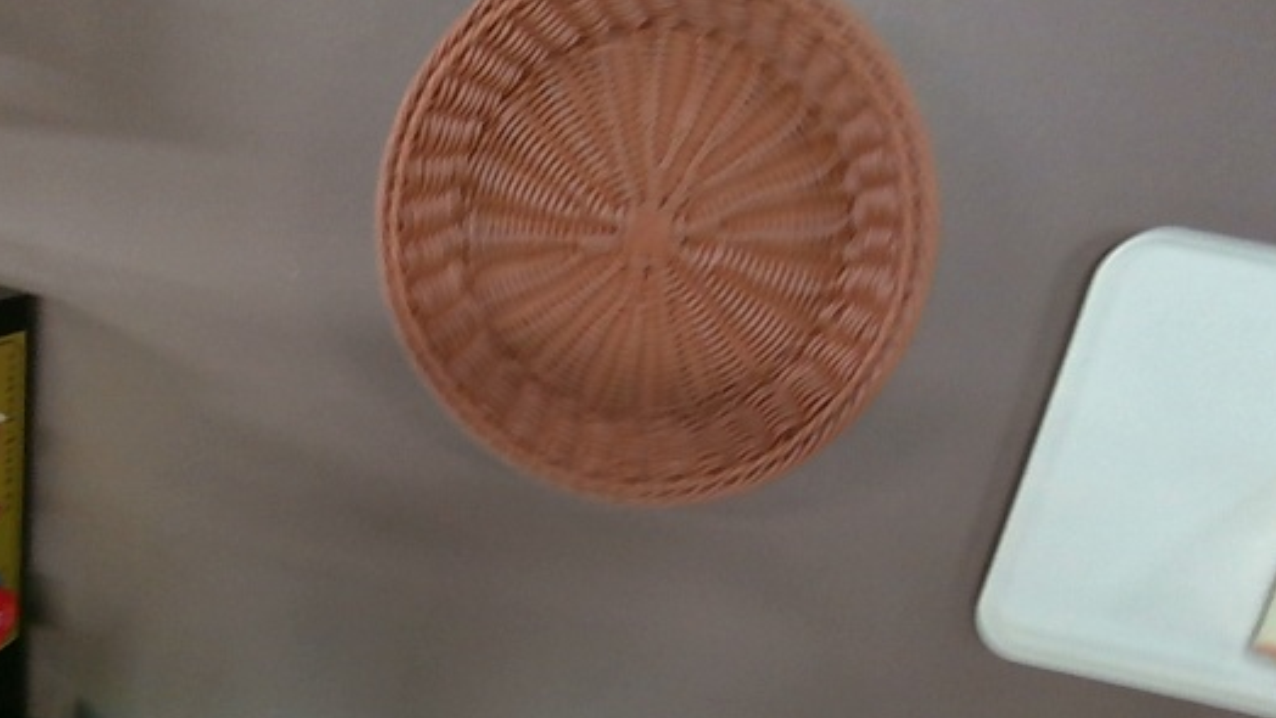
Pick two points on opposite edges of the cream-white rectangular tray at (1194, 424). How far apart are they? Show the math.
Physical size ≈ 27.5 cm
Opposite edges: (1158, 690), (1256, 243)
Size in the image = √((1256 − 1158)² + (690 − 243)²) = 458 px
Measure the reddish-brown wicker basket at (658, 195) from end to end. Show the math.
Physical size ≈ 29.0 cm
Opposite edges: (458, 416), (854, 20)
Size in the image = √((854 − 458)² + (416 − 20)²) = 560 px
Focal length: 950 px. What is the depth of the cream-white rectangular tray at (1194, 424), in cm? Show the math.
Distance from the camera = focal length × physical size ÷ size in the image = 950 × 27.5 ÷ 458 = 57.0 cm
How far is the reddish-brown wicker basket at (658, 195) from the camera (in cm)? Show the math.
Distance from the camera = focal length × physical size ÷ size in the image = 950 × 29.0 ÷ 560 = 49.2 cm
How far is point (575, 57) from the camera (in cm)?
51.4
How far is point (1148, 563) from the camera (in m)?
0.568
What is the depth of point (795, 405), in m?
0.534
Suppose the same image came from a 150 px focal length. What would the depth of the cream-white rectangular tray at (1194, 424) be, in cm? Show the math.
Distance from the camera = focal length × physical size ÷ size in the image = 150 × 27.5 ÷ 458 = 9.0 cm
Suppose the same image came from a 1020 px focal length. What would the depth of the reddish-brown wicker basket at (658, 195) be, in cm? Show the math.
Distance from the camera = focal length × physical size ÷ size in the image = 1020 × 29.0 ÷ 560 = 52.8 cm
